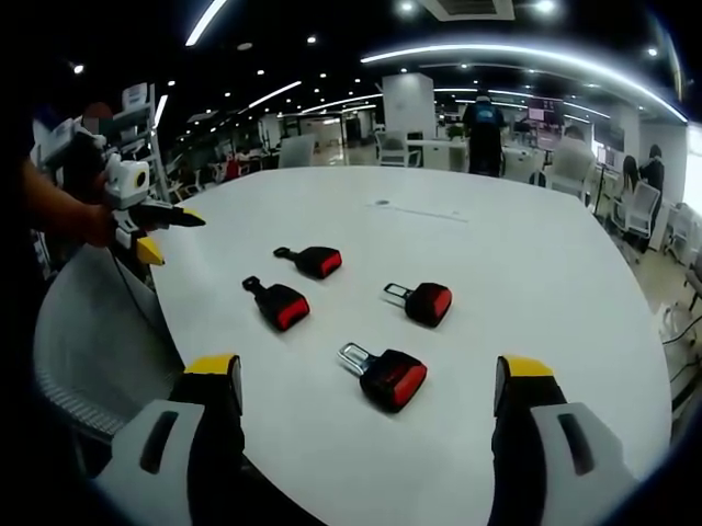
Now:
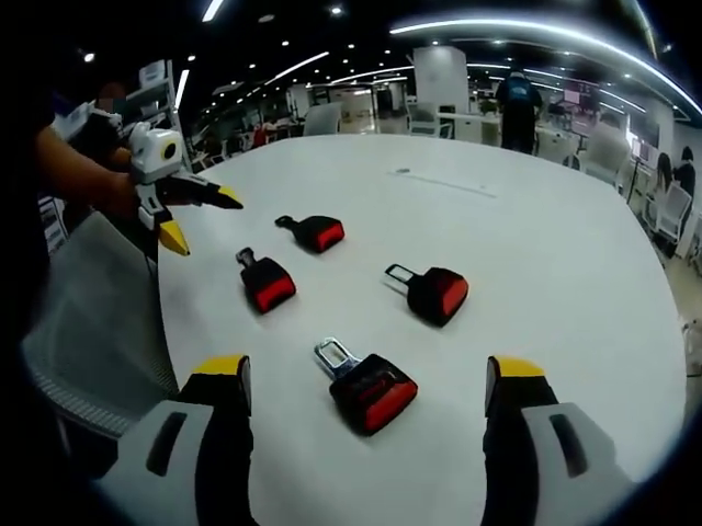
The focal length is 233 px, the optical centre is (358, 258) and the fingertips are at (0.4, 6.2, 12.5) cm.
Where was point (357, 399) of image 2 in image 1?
[384, 383]
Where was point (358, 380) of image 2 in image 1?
[382, 368]
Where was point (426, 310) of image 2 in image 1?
[421, 316]
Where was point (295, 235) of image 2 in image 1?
[296, 264]
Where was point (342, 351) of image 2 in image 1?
[363, 350]
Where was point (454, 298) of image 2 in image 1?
[442, 305]
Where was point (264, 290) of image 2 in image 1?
[283, 311]
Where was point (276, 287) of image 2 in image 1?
[294, 308]
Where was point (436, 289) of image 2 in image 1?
[427, 299]
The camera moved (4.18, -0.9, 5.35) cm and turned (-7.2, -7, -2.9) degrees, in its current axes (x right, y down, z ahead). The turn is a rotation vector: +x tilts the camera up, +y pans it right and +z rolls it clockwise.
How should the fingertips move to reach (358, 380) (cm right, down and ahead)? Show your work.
Same point in image 1: (382, 368)
Lens distortion: small
Without the rotation = (382, 368) rotated by (7.2, 7, 2.9) degrees = (405, 337)
Parallax in x = 405 - 358 = 47 px
Pixels from centre = 405 - 358 = 47 px
Depth = (focal length * move right - pixels from centre * move ahead) / parallax = (233 * 4.18 - 47 * 5.35) / 47 = (973.94 - 251.45) / 47 = 722.49 / 47 = 15.4 cm
Right of the camera ≈ 0.0 cm
Down from the camera ≈ 9.0 cm
Offset = (right, down, depth) - fingertips = (0.0, 9.0, 15.4) - (0.4, 6.2, 12.5) = (-0.4, 2.8, 2.9) cm
Between the fingers? no
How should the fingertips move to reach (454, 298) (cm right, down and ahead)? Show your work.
Same point in image 1: (442, 305)
Lens distortion: small
Without the rotation = (442, 305) rotated by (7.2, 7, 2.9) degrees = (472, 282)
Parallax in x = 472 - 454 = 18 px
Pixels from centre = 472 - 358 = 114 px
Depth = (focal length * move right - pixels from centre * move ahead) / parallax = (233 * 4.18 - 114 * 5.35) / 18 = (973.94 - 609.9) / 18 = 364.04 / 18 = 20.2 cm
Right of the camera ≈ 9.0 cm
Down from the camera ≈ 3.7 cm
Offset = (right, down, depth) - fingertips = (9.0, 3.7, 20.2) - (0.4, 6.2, 12.5) = (8.6, -2.5, 7.7) cm
Between the fingers? no
